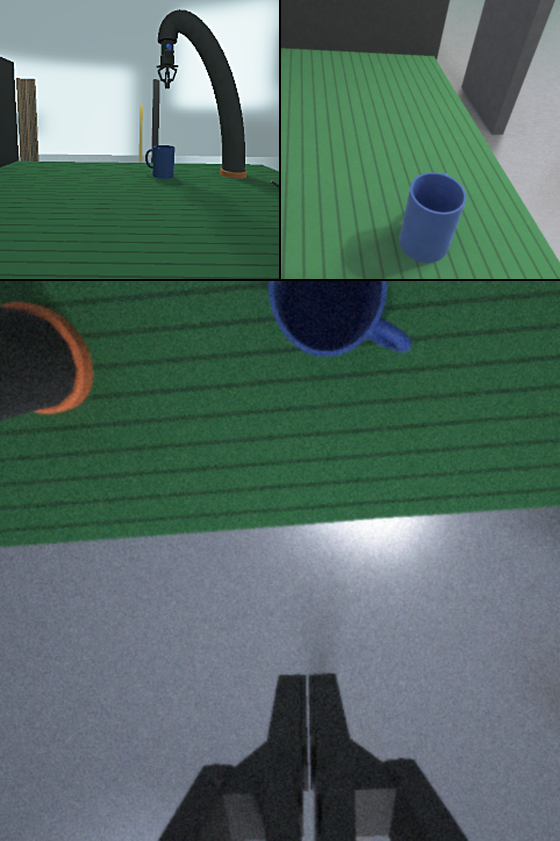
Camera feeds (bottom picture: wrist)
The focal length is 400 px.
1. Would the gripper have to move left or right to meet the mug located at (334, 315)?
right
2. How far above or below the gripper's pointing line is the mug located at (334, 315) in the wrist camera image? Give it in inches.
up 4.7
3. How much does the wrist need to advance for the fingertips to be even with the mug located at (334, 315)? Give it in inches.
12.9
